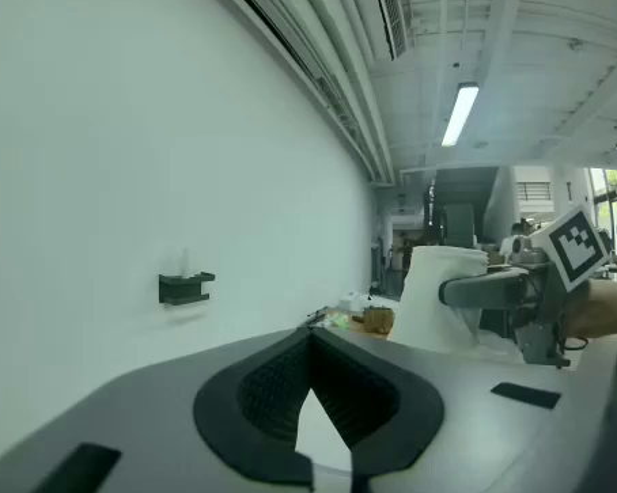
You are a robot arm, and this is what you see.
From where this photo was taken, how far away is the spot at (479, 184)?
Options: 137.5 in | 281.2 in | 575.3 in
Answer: 137.5 in
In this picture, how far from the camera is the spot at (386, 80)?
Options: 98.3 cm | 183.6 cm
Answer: 183.6 cm
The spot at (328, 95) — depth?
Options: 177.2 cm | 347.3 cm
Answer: 177.2 cm
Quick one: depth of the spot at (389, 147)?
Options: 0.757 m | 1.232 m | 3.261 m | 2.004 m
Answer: 3.261 m
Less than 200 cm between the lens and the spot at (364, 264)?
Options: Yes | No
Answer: No
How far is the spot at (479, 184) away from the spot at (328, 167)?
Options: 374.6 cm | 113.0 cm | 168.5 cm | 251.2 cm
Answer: 374.6 cm
